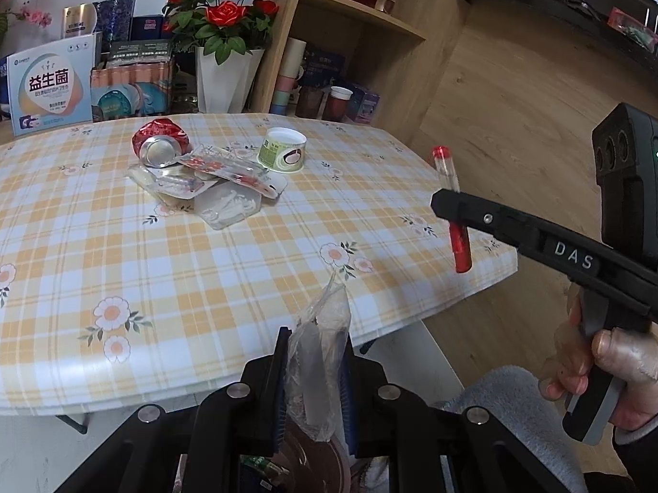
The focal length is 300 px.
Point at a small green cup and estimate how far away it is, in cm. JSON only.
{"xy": [283, 149], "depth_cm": 45.8}
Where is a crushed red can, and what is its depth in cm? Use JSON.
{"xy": [160, 144], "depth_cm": 37.4}
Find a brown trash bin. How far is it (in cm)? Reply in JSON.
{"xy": [314, 483], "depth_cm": 46.1}
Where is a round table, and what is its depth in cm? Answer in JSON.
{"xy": [73, 252], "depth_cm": 25.8}
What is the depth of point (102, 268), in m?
0.259
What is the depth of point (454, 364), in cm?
87.8
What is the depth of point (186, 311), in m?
0.260
